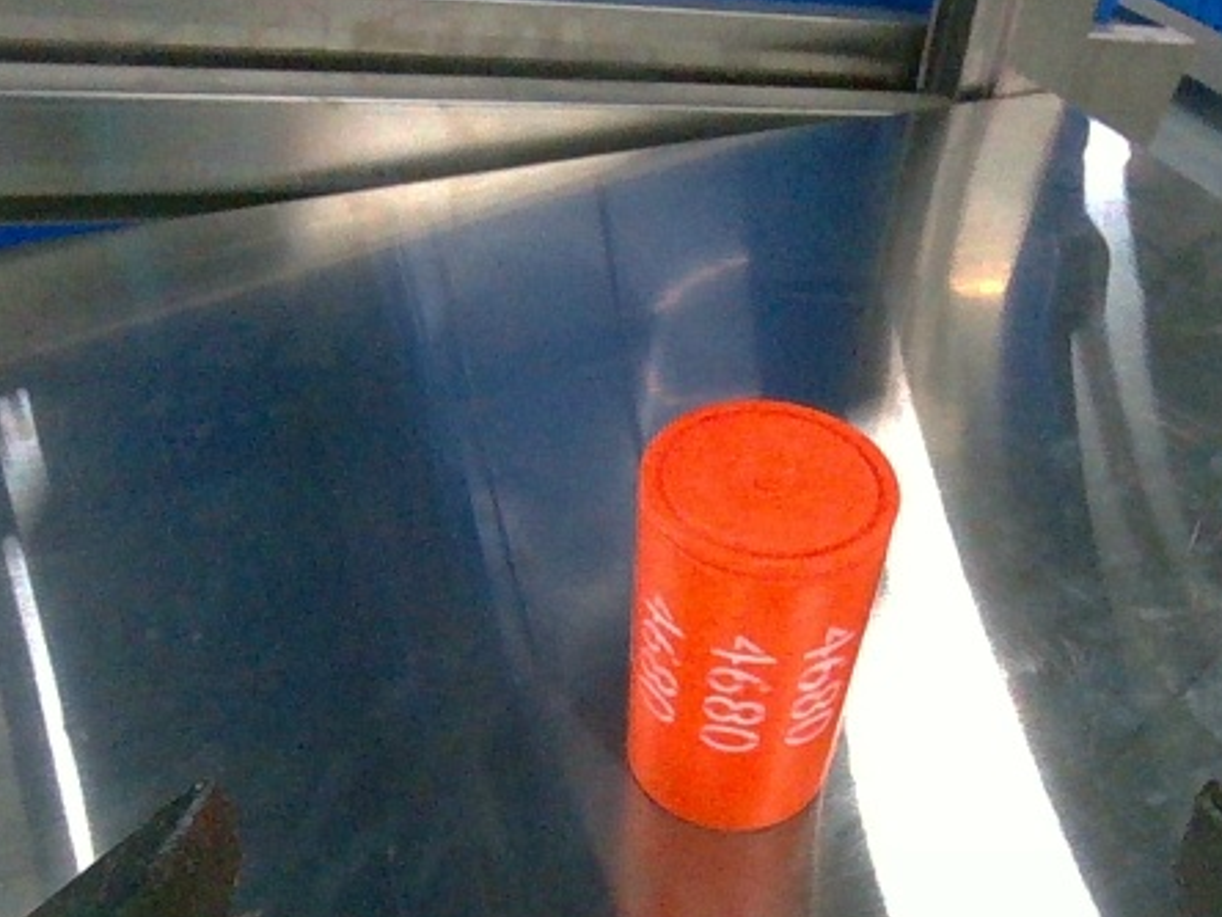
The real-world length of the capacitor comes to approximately 94 millimeters.
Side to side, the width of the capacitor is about 44 millimeters.
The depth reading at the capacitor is 201 millimeters.
